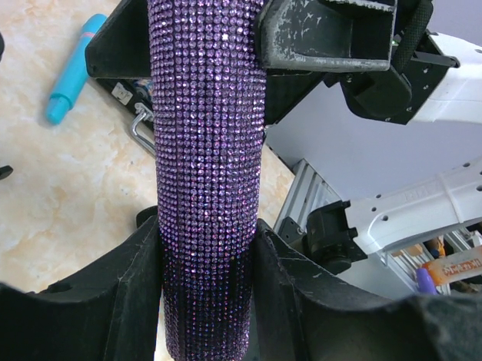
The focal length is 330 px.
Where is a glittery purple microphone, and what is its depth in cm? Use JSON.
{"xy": [208, 76], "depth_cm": 9.4}
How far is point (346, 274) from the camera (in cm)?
67.6
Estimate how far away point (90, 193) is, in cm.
41.6
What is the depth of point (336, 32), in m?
0.124
